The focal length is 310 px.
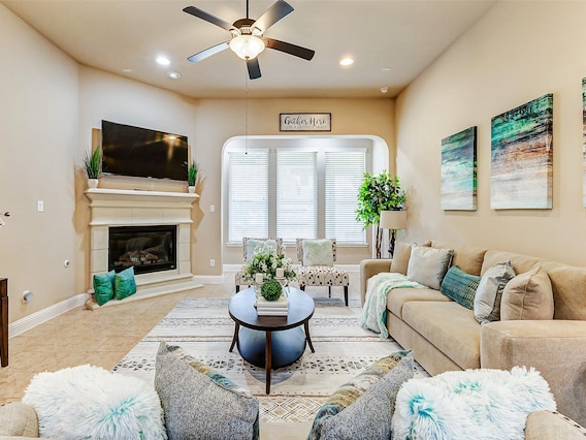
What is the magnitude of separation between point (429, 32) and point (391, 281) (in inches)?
107

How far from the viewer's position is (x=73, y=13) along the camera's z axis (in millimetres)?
3005

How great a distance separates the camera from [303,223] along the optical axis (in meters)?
6.35

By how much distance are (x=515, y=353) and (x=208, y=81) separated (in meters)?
4.72

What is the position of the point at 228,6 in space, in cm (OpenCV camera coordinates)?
(-62, -203, 290)

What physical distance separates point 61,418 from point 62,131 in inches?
165

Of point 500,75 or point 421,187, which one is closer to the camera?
point 500,75

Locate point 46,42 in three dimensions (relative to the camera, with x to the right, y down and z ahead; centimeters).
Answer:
(-289, -208, 347)

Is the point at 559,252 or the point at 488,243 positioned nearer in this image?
the point at 559,252

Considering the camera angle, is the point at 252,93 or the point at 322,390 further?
the point at 252,93

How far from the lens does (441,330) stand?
2220mm

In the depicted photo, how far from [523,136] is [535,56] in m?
0.63

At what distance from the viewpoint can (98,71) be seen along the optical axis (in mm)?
4203

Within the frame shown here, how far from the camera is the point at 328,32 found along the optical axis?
3376 millimetres

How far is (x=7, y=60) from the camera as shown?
2944mm

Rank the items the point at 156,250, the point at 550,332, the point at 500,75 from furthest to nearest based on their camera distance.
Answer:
the point at 156,250 > the point at 500,75 > the point at 550,332

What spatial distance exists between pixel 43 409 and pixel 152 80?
4.82m

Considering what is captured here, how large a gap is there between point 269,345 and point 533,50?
123 inches

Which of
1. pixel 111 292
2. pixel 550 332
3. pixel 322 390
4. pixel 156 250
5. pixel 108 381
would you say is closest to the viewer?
pixel 108 381

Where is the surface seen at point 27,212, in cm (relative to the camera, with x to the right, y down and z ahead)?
(-290, -8, 321)

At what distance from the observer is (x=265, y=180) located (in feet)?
20.7

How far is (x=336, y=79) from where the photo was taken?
4.57 metres

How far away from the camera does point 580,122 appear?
2.20m
